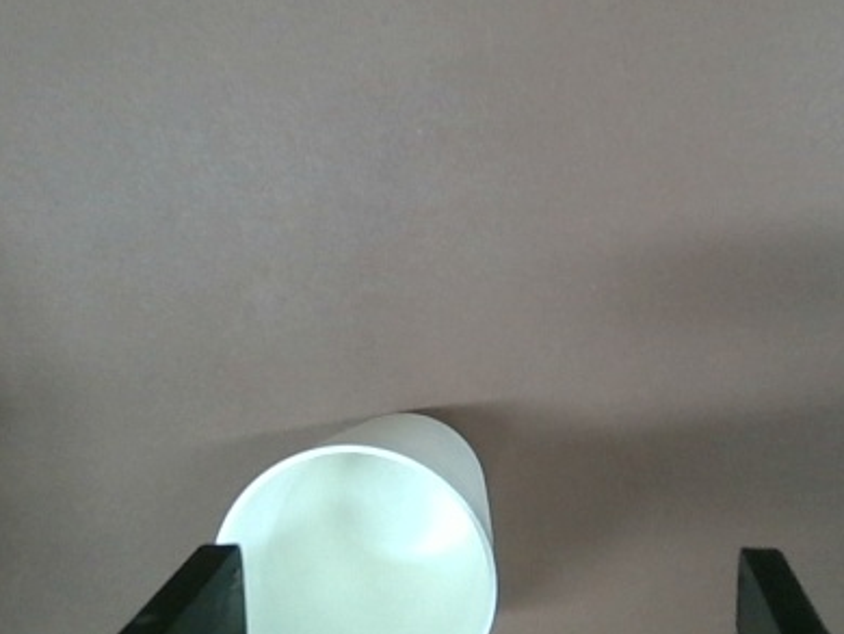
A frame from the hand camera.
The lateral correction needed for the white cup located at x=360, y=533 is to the left.
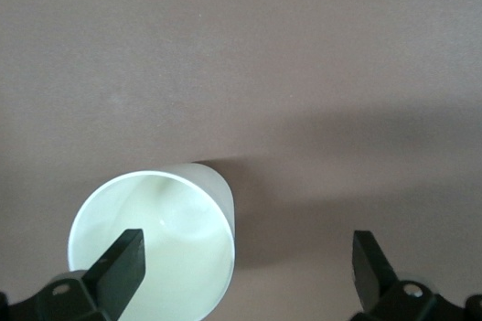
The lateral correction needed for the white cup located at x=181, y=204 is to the left.
